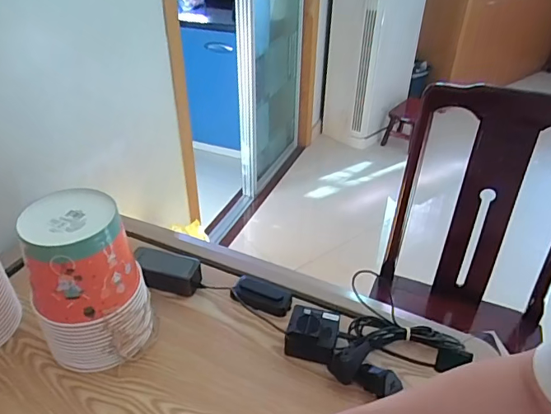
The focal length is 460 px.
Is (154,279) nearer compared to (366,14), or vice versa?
(154,279)

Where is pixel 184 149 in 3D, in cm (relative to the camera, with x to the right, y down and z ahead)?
(-33.2, -21.0, 168.1)

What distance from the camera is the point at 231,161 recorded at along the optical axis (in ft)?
9.166

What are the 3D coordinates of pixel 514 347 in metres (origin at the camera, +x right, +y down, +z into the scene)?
(0.669, 0.394, 1.319)

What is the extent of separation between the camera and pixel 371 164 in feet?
8.958

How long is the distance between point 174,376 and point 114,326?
0.124 m

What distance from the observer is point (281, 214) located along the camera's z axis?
2.290 meters

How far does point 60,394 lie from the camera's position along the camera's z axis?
671mm

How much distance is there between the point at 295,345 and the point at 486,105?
0.750 metres

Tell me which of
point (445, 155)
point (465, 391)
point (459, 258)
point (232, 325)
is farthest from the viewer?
point (445, 155)

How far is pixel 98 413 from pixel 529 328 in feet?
3.740

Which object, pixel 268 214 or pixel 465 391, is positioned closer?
pixel 465 391

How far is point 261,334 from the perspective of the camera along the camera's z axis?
0.764 m

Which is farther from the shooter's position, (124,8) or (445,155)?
(445,155)

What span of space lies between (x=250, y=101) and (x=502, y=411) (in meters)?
1.996

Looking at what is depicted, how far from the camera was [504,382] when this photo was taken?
0.412 m

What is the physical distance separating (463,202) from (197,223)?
0.733 m

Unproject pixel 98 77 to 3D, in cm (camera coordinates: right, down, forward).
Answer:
(-56.0, -40.7, 144.2)

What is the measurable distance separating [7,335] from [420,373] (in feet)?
2.182

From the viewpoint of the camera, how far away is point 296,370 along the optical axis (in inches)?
28.19

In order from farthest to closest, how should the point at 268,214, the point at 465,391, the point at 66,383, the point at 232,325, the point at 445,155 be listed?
the point at 445,155, the point at 268,214, the point at 232,325, the point at 66,383, the point at 465,391

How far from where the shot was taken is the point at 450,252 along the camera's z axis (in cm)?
126.8

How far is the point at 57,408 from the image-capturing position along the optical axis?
65.4 centimetres
